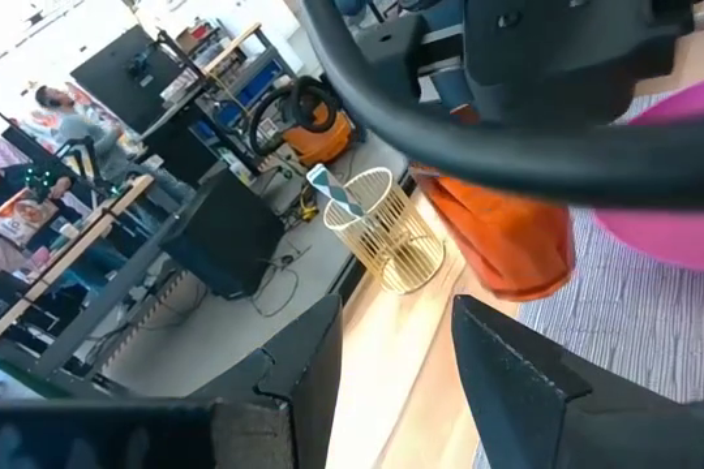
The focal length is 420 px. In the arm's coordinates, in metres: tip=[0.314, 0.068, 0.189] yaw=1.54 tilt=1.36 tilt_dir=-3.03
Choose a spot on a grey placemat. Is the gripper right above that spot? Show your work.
Grey placemat: at (644, 314)
Going straight down, the gripper lands: below the picture
Offset right in the picture ≈ 0.082 m
Offset up in the picture ≈ 0.117 m
Picture right, in the arm's axes = (cos(yaw), sin(yaw)) = (cos(1.54), sin(1.54)) = (0.031, 1.000)
Picture up, in the arm's axes = (-sin(yaw), cos(yaw)) = (-1.000, 0.031)
Move = offset right · picture right + offset up · picture up = 0.082 · (0.031, 1.000) + 0.117 · (-1.000, 0.031) = (-0.114, 0.086) m
Target = tip + move = (0.314, 0.068) + (-0.114, 0.086) = (0.200, 0.154) m
Length of the move = √((-0.114)² + 0.086²) = 0.143 m
Lined up (within 0.02 m)? 0.143 ≥ 0.02, so no
